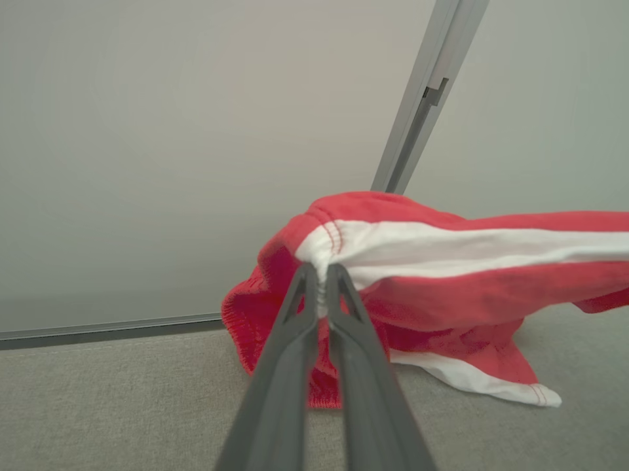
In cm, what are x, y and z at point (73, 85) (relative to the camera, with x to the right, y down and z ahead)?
(-22.7, -14.2, 31.2)

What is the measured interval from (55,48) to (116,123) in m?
0.078

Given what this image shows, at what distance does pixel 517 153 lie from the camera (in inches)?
18.90

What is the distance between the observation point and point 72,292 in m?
0.458

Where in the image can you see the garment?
[466, 284]

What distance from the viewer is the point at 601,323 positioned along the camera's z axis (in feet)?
1.047

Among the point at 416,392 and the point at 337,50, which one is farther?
the point at 337,50

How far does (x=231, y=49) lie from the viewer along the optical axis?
32.3 centimetres

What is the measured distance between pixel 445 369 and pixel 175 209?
14.47 inches

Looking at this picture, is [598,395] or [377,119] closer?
[598,395]

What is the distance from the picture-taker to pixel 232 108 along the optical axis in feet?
1.196

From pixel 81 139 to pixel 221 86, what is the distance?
0.157 metres

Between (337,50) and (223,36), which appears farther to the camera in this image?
(337,50)

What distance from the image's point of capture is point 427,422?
0.631ft

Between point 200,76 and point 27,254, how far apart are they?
1.034ft

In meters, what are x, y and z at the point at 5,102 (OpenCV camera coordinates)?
(-0.285, -0.123, 0.302)

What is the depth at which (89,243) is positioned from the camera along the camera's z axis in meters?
0.425

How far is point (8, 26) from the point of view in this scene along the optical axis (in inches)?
10.42
